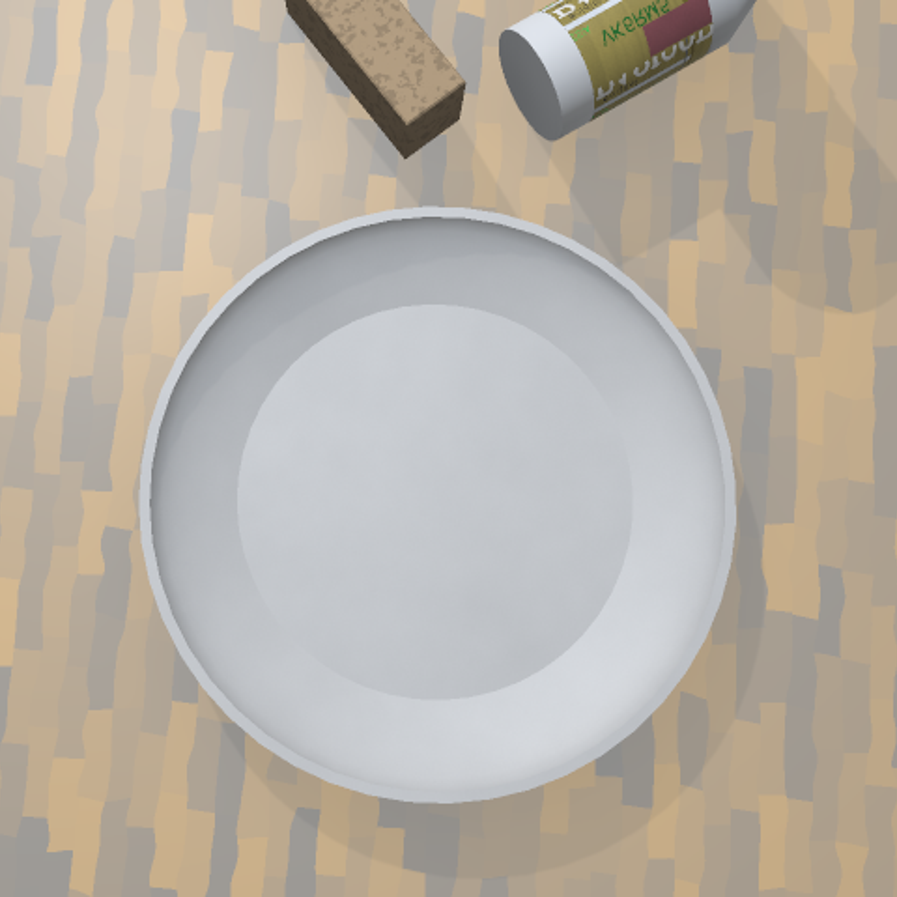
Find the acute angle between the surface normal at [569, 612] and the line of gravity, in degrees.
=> 0
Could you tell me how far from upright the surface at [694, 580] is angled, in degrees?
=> 55
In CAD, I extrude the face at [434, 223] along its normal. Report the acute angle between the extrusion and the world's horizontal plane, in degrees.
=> 46
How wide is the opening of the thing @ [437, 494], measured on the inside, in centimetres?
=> 22.7
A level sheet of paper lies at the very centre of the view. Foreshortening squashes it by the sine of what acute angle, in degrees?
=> 82
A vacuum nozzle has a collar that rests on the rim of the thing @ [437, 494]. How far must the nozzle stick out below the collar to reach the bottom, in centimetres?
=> 1.8
